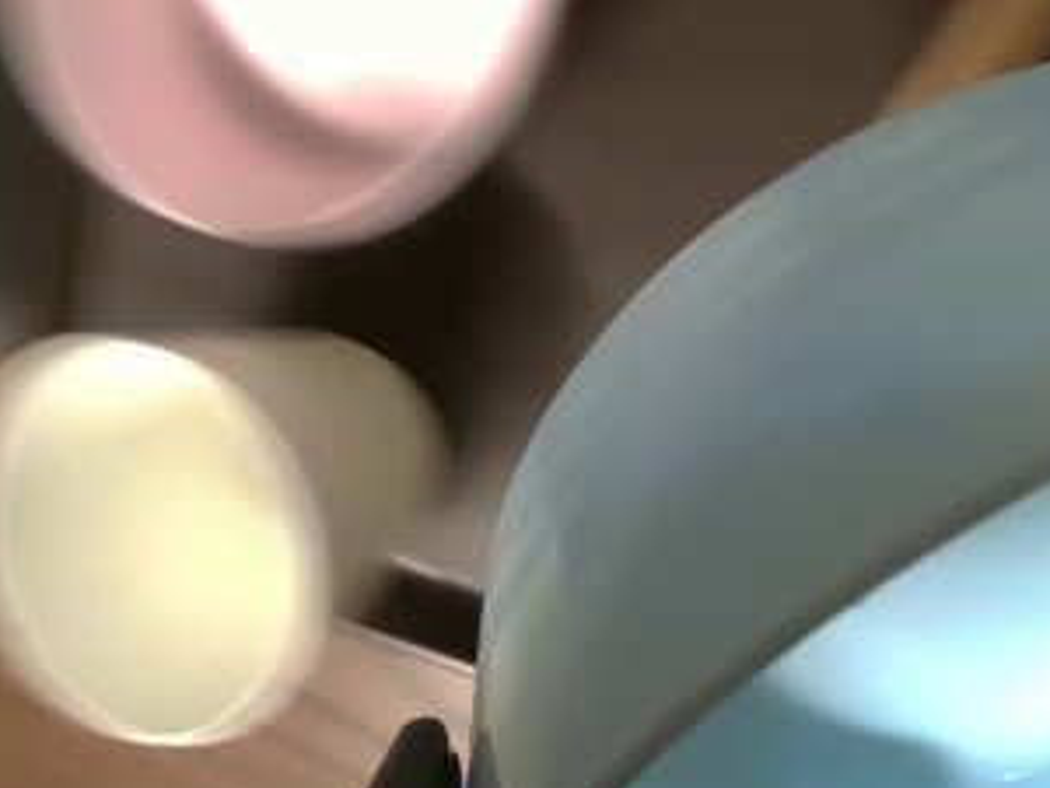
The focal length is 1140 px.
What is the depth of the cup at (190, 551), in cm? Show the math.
Real size ≈ 7.3 cm
Edge pixels: (190, 337), (190, 744)
Size in the image = 744 - 337 = 407 px
Distance from the camera = focal length × real size / size in the image = 1140 × 7.3 / 407 = 20.4 cm
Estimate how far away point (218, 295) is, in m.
0.28
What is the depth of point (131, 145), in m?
0.24
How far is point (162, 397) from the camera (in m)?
0.20
